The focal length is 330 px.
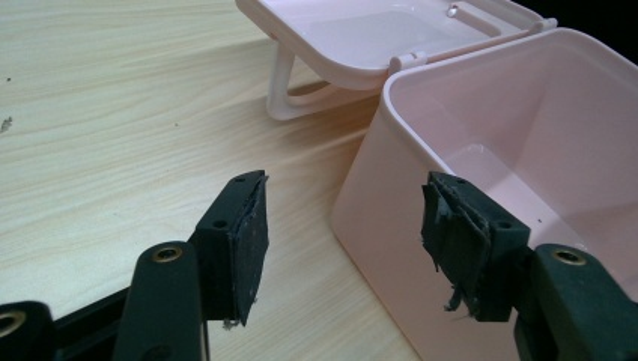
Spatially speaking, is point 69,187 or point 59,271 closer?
point 59,271

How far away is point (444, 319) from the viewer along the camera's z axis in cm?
17.1

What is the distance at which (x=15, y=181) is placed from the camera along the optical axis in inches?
8.64

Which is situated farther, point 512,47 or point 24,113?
point 24,113

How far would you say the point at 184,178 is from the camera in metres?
0.248

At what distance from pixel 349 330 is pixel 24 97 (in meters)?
0.306

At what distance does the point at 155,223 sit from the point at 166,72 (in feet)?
0.519

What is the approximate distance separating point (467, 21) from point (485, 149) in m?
0.124

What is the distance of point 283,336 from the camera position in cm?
20.1

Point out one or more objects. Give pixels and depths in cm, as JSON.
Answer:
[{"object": "lid", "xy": [361, 29], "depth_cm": 26.5}]

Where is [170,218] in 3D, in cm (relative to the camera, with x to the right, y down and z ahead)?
(-10.4, 2.7, 22.8)

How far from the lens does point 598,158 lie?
0.262 meters

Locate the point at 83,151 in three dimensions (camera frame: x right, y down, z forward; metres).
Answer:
(-0.176, -0.022, 0.242)

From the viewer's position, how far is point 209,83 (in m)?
0.311

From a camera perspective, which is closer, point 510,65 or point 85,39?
point 510,65

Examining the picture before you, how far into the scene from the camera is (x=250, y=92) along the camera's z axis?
31.6 centimetres

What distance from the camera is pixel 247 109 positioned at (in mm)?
302

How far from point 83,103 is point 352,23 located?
23.2cm
